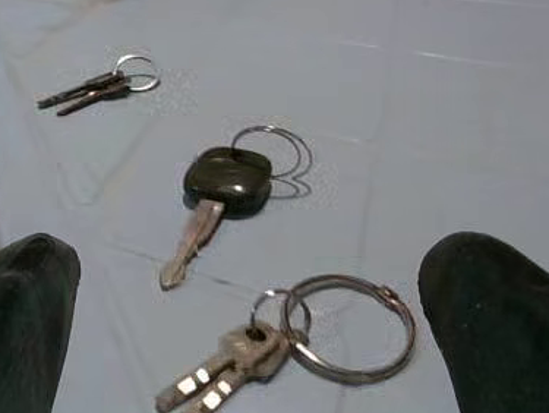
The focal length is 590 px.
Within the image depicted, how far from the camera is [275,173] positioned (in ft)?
0.856

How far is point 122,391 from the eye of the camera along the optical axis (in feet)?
0.550

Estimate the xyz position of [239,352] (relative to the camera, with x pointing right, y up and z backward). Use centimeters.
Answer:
(-1.1, -4.4, -17.8)

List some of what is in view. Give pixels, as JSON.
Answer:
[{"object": "large ring", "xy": [293, 336]}]

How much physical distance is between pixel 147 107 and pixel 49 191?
0.266 ft

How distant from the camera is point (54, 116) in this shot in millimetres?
297

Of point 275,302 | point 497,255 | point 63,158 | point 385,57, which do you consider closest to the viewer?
point 497,255

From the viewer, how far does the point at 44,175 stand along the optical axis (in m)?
0.255

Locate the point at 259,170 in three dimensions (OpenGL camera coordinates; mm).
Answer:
(-6, 15, -246)

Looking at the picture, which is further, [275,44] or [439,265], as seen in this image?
[275,44]

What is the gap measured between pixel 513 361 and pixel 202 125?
0.232 meters

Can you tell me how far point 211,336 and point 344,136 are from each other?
13.6 cm

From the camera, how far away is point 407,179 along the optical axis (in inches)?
10.33

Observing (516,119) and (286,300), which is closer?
(286,300)

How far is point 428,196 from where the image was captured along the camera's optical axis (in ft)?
0.828

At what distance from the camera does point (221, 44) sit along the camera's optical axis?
37.7cm

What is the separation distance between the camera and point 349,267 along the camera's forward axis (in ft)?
0.706

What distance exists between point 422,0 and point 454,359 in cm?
40.3
